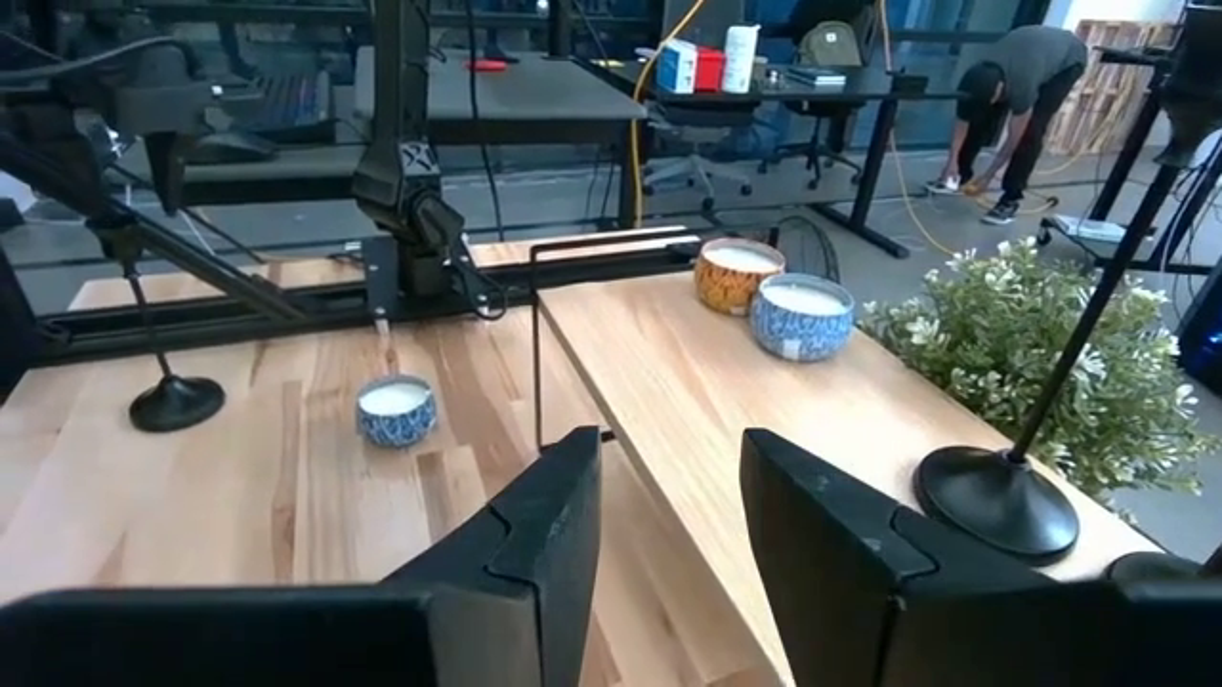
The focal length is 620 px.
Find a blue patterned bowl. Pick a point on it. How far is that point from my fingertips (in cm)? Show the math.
Where the fingertips would meet: pixel (683, 450), depth: about 10.9 cm
Blue patterned bowl: pixel (804, 304), depth: about 38.1 cm
Ahead = object depth - fingertip depth = 38.1 - 10.9 = 27.2 cm
Right of the fingertips: about 10.1 cm
Down from the fingertips: about -4.4 cm
Distance = sqrt(ahead^2 + right^2 + down^2) = sqrt(27.2^2 + 10.1^2 + (-4.4)^2) = 29.3 cm
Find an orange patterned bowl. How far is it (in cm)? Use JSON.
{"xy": [736, 264], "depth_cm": 41.9}
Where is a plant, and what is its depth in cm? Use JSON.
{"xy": [978, 334], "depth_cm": 35.8}
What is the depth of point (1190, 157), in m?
0.196
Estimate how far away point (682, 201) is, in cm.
351.8
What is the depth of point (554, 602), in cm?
6.5
